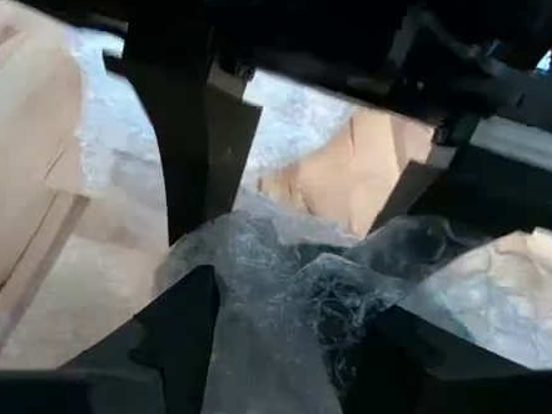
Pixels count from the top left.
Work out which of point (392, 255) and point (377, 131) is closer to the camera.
point (392, 255)
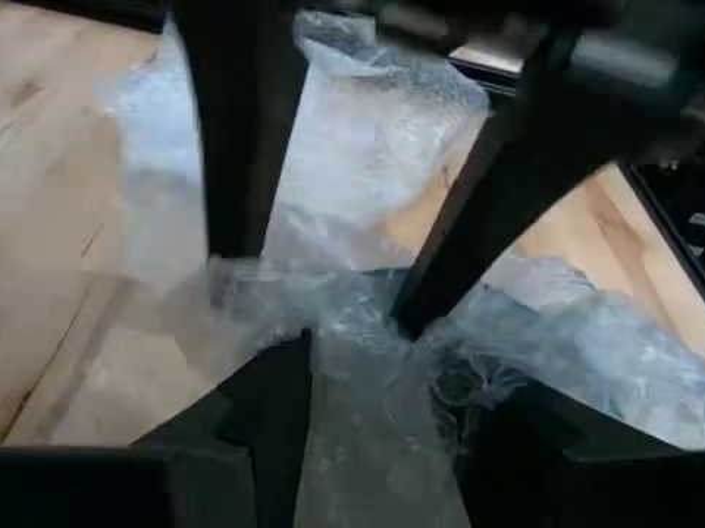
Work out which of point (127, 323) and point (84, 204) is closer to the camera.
point (127, 323)
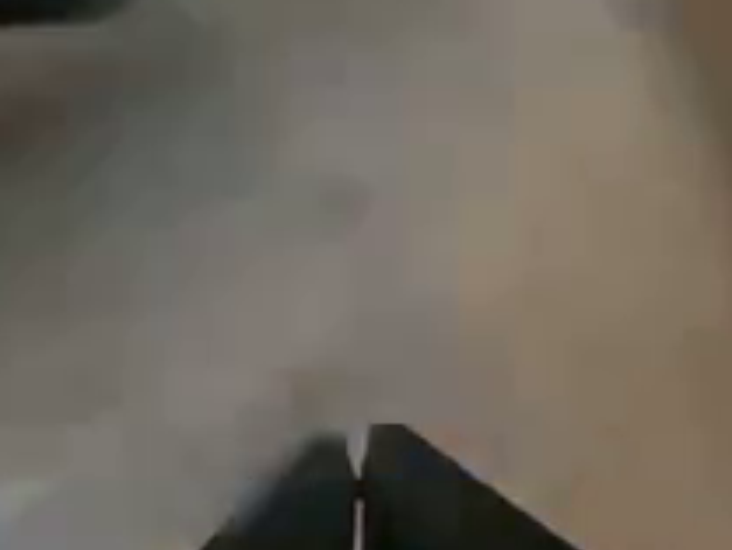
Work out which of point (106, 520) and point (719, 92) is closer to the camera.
point (106, 520)
